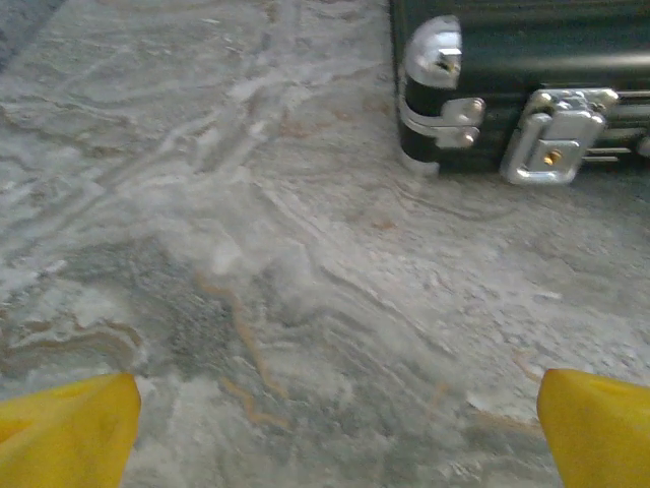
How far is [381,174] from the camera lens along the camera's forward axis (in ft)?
0.592

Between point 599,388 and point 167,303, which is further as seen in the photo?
point 167,303

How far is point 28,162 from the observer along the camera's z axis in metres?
0.205

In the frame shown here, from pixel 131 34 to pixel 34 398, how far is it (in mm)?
262

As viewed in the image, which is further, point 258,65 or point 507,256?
point 258,65

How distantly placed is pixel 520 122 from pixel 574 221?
52mm

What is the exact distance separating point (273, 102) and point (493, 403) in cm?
17.4

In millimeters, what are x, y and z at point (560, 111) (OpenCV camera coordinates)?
(75, -44, 129)

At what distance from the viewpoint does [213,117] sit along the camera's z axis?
0.692 feet

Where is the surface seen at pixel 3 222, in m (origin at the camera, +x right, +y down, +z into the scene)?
(-0.153, -0.011, 0.185)

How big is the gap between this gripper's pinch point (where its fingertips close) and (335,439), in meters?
0.041

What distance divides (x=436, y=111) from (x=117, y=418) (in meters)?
0.129

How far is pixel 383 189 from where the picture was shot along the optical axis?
176 millimetres

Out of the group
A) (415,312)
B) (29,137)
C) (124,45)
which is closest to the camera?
(415,312)

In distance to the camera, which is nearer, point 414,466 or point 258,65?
point 414,466

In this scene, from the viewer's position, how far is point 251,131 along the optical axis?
0.663 feet

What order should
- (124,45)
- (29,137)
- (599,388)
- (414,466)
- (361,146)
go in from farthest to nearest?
(124,45) > (29,137) > (361,146) > (414,466) > (599,388)

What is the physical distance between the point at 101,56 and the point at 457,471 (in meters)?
0.295

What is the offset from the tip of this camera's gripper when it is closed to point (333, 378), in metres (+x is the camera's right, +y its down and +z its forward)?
(0.000, 0.010, 0.042)

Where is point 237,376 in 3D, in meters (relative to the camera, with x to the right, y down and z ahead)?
(-0.032, 0.046, 0.138)

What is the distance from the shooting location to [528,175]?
0.150 metres

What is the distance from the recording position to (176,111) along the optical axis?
21.6 centimetres

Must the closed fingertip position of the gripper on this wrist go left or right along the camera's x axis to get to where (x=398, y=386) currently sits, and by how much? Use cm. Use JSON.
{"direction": "right", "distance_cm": 2.1}

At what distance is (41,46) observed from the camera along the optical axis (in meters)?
0.265

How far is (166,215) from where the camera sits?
0.179m

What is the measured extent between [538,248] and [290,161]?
0.114 metres

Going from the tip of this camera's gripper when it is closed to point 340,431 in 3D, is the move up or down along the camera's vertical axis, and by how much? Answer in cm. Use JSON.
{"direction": "down", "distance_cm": 2.4}
